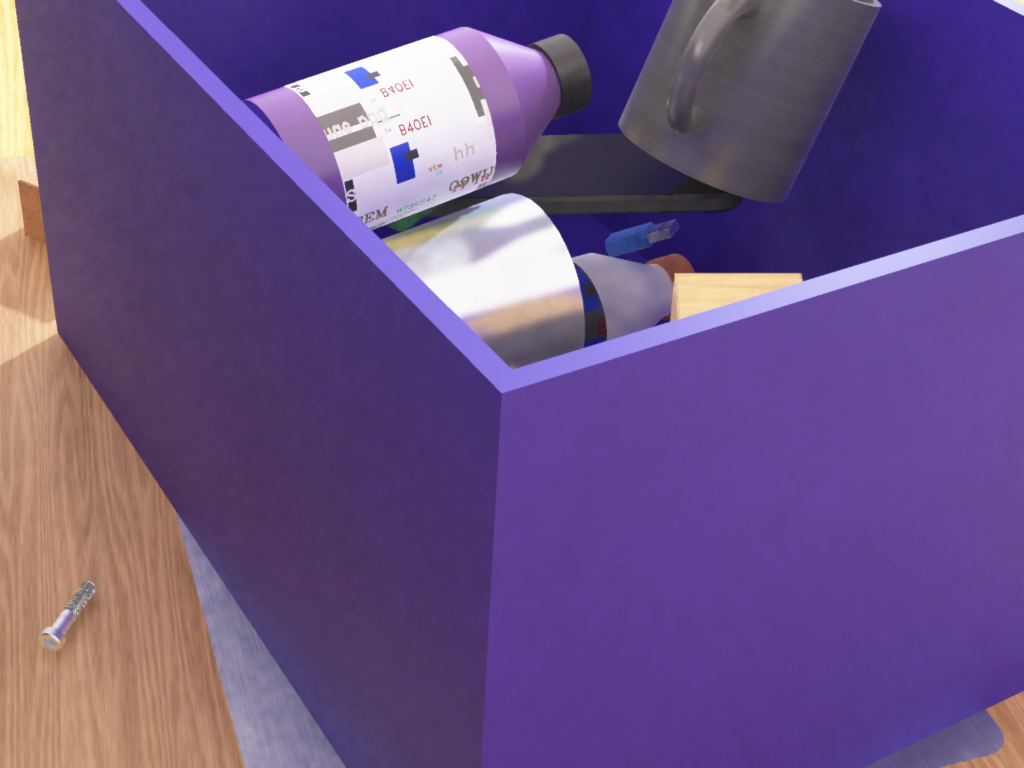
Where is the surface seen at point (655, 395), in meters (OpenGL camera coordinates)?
(0.037, -0.003, -0.435)

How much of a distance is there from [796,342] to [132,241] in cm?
30.1

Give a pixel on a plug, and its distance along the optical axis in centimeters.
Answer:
(639, 237), 77.7 centimeters

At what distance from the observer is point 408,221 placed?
658mm

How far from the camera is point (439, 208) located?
0.70 metres

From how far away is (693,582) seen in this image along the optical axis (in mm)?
489

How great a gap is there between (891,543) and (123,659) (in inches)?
11.39

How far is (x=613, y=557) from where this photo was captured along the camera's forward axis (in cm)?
46.2

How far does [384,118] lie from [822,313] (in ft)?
0.65

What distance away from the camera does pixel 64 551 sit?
0.68 m

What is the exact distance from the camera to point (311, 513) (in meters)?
0.55

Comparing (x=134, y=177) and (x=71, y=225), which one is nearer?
(x=134, y=177)

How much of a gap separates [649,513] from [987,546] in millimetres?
164

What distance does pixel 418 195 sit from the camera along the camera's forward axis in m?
0.60

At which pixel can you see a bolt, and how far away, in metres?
(66, 618), 0.637 metres

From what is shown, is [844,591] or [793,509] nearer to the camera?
[793,509]

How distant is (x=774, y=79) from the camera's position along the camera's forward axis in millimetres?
624

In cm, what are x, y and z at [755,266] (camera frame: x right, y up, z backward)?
(11.6, 5.6, -80.0)
